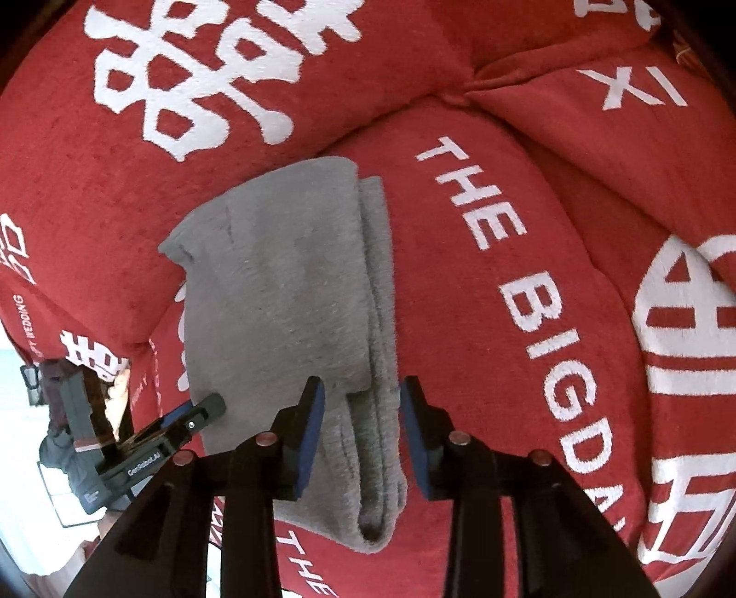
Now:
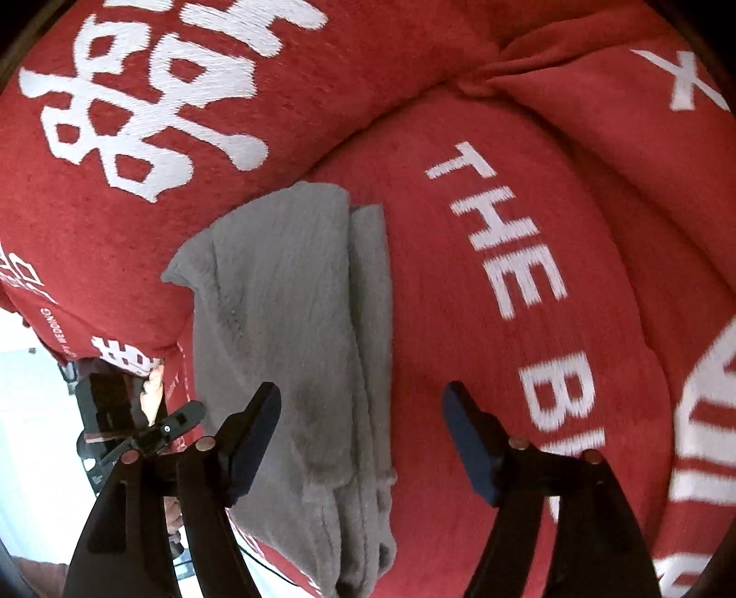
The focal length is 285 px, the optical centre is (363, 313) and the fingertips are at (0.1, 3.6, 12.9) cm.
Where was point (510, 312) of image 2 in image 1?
[486, 245]
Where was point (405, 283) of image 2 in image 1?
[401, 233]
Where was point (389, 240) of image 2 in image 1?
[387, 202]
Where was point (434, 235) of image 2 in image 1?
[424, 197]
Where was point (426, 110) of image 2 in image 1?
[416, 114]
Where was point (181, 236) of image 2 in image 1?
[192, 202]
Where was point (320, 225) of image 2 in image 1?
[336, 189]
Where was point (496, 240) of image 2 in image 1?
[471, 199]
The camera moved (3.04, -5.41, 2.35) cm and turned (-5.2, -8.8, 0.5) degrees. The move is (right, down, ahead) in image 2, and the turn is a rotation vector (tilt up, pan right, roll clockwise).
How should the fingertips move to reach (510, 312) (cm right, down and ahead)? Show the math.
Same point in image 1: (486, 245)
Lens distortion: too large to triangulate
Depth: about 11.5 cm
Right of the camera: about 6.5 cm
Down from the camera: about -0.1 cm
Offset = (right, down, depth) - fingertips = (6.5, -0.1, 11.5) - (0.1, 3.6, 12.9) = (6.4, -3.7, -1.4) cm
Would the fingertips close on that exact spot? no
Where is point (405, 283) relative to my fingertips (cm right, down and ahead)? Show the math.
Same point in image 1: (401, 233)
Lens distortion: small
Without the rotation = (401, 233) rotated by (5.2, 8.8, -0.5) degrees = (448, 200)
Parallax in y = 200 - 283 = -83 px
Pixels from centre = 200 - 313 = -113 px
Depth = (focal length * move down - pixels from centre * move ahead) / parallax = (285 * (-5.41) - (-113) * 2.35) / (-83) = (-1541.85 - (-265.55)) / (-83) = -1276.3 / (-83) = 15.4 cm
Right of the camera = (x - centre x) * depth / focal length = (405 - 363) * 15.4 / 285 = 2.3 cm
Down from the camera = (y - centre y) * depth / focal length = (283 - 313) * 15.4 / 285 = -1.6 cm
Offset = (right, down, depth) - fingertips = (2.3, -1.6, 15.4) - (0.1, 3.6, 12.9) = (2.2, -5.2, 2.5) cm
Would the fingertips close on that exact spot? no
